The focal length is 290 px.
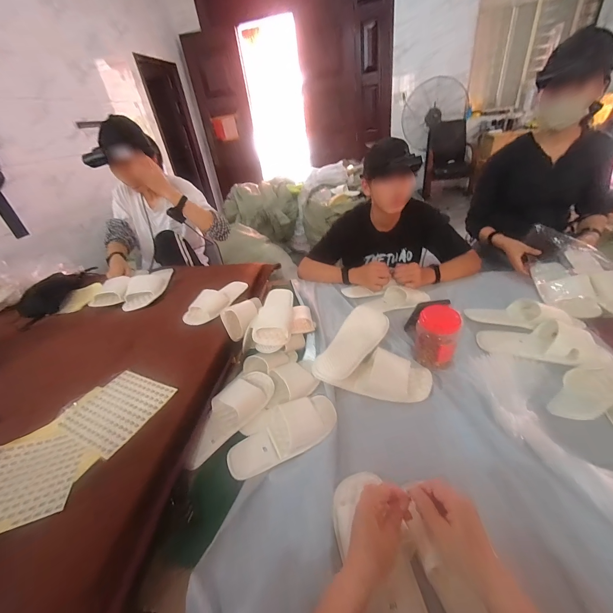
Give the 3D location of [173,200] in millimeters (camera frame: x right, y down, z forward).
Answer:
(-504, -402, 1086)

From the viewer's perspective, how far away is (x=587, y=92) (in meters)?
0.88

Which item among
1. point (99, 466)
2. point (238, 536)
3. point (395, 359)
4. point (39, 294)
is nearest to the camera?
point (238, 536)

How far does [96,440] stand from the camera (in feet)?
1.66

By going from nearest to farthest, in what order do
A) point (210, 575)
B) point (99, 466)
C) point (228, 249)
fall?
point (210, 575) < point (99, 466) < point (228, 249)

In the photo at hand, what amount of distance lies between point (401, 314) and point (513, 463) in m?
0.47

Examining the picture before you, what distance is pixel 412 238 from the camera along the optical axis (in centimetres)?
121.1

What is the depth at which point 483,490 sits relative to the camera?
467 mm

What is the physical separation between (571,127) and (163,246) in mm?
1501

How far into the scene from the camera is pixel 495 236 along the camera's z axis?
3.586 ft

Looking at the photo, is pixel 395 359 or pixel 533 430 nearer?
pixel 533 430

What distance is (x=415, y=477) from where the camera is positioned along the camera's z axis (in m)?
0.51

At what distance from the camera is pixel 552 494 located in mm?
444

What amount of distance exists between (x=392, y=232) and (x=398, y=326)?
1.765 ft

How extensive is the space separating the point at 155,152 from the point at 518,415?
1.38 m

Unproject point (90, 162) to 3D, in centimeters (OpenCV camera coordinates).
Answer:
(-73.1, -48.7, 96.8)

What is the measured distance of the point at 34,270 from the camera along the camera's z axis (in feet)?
3.79

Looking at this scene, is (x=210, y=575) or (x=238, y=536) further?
(x=238, y=536)

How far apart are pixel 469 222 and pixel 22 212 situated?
2.70 meters

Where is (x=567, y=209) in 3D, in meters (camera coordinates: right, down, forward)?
(1.014, -0.377, 1.115)

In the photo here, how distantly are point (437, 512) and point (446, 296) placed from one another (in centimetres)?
82.6

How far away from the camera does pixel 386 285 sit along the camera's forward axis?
3.173 ft

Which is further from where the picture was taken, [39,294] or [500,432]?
[39,294]
